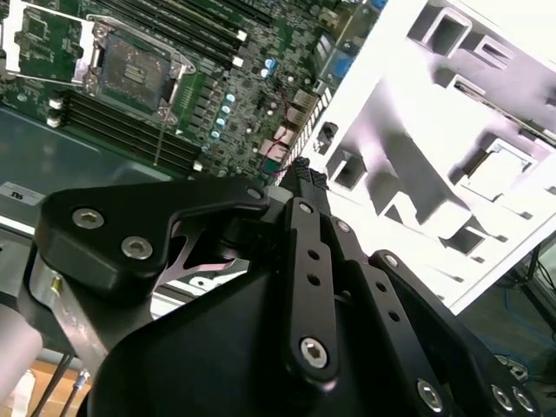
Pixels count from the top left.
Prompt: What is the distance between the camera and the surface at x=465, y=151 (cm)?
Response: 37.0 centimeters

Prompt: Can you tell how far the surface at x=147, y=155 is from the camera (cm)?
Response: 37.0 centimeters

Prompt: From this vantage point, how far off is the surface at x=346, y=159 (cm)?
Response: 34.3 centimeters

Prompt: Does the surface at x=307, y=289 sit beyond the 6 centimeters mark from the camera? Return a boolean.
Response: true

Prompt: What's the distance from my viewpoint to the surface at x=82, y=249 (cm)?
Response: 6.7 centimeters

